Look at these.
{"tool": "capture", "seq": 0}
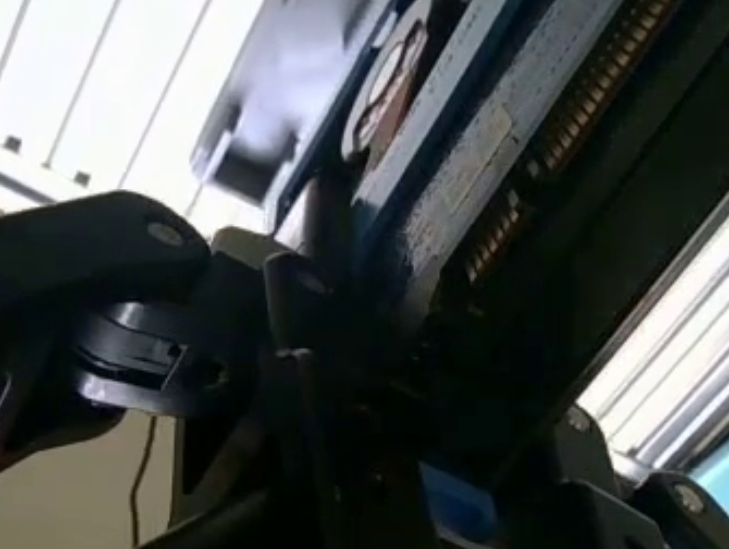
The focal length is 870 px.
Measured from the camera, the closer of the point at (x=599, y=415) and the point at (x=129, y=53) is the point at (x=129, y=53).
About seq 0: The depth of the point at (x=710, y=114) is 9.8 centimetres.
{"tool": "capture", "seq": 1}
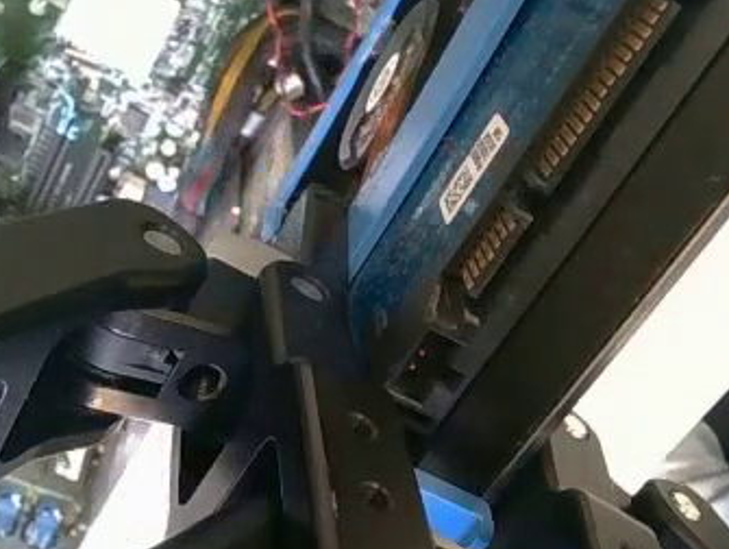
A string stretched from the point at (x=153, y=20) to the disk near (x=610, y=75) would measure 35.9 centimetres.
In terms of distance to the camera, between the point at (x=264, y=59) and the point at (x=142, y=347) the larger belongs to the point at (x=264, y=59).
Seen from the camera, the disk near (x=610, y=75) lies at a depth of 9.7 centimetres.
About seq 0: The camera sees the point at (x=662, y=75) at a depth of 9.9 centimetres.
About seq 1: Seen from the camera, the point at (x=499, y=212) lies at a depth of 10.6 centimetres.
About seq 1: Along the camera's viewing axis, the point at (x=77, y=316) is 9.4 centimetres out.
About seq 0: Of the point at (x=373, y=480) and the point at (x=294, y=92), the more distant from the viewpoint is the point at (x=294, y=92).
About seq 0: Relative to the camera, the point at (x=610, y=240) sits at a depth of 10.5 centimetres.
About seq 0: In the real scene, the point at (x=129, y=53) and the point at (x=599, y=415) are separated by 36.5 centimetres, point to point.
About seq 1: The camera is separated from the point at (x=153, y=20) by 41.7 centimetres.
